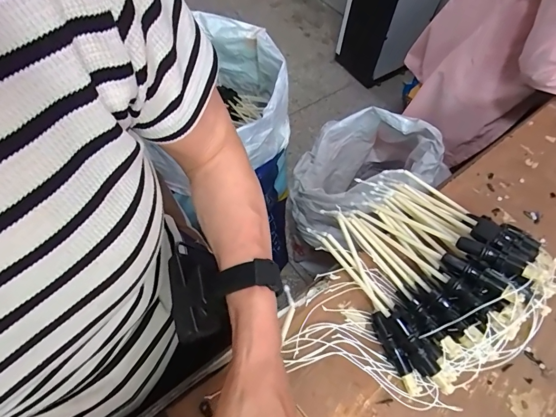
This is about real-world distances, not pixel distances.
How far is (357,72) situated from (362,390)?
59.63 inches

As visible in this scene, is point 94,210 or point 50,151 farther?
point 94,210

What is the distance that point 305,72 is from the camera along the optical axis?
173.7cm

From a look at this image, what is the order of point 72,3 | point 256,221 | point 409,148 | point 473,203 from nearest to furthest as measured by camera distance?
point 72,3 < point 256,221 < point 473,203 < point 409,148

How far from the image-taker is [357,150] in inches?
36.04

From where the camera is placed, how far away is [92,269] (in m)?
0.22

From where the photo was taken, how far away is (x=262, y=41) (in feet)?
2.49

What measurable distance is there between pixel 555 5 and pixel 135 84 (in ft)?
2.09

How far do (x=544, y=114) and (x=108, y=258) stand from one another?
71.9 cm

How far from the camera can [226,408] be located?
26.3 centimetres

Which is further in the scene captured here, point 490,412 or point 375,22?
point 375,22

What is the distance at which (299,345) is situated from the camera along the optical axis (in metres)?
0.40

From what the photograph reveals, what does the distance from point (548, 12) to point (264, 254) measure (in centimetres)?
59.4

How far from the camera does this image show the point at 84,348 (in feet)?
0.94

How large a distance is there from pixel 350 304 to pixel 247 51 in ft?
2.04

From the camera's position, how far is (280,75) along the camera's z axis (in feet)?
2.22

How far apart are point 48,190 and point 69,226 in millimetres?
25

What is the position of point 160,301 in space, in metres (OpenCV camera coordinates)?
(-0.120, 0.095, 0.383)

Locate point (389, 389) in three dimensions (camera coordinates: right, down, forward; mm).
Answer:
(116, 187, 389)

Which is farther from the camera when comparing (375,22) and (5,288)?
(375,22)

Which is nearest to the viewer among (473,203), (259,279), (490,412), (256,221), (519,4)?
(259,279)

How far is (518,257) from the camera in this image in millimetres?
396

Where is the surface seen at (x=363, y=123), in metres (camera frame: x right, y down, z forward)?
(0.190, -0.190, 0.836)
